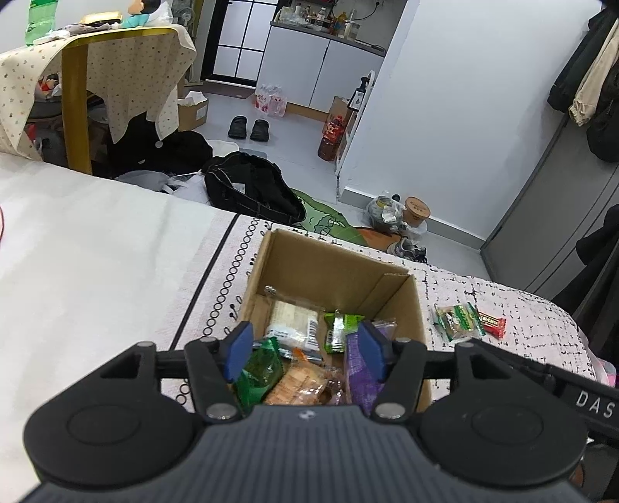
Looking at this photo, is pixel <253, 312> farther from the camera than pixel <206, 35>? Answer: no
Can you tell how far pixel <435, 305> is from the camera (cm)? Answer: Roughly 40.4 cm from the viewpoint.
Can you tell how far pixel <214, 144> is from the camera (cm)? Answer: It's roughly 148.0 cm from the lens.
How far back from the lens is pixel <269, 326> (cm)? Answer: Maybe 27.2 cm.
What's the z-distance of pixel <417, 58> from the camera (cm)? Answer: Approximately 92.6 cm.
